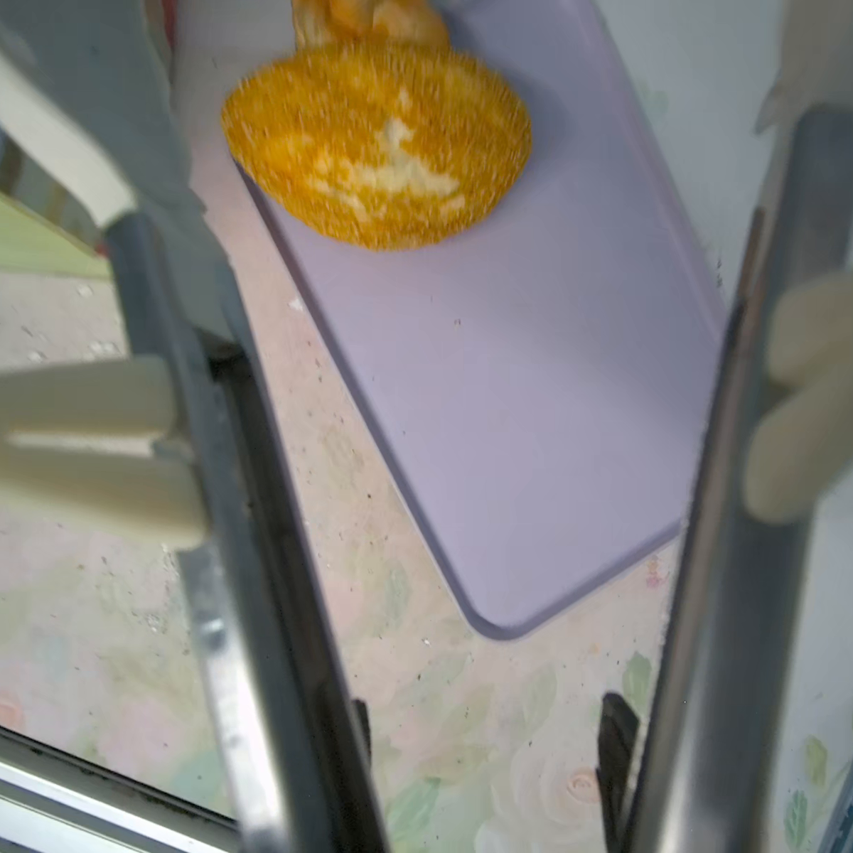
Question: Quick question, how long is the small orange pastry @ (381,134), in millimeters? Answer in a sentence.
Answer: Judging from the image, the small orange pastry @ (381,134) is about 171 millimeters long.

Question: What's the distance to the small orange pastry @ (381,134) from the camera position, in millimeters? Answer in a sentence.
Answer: The small orange pastry @ (381,134) is at a depth of 251 millimeters.

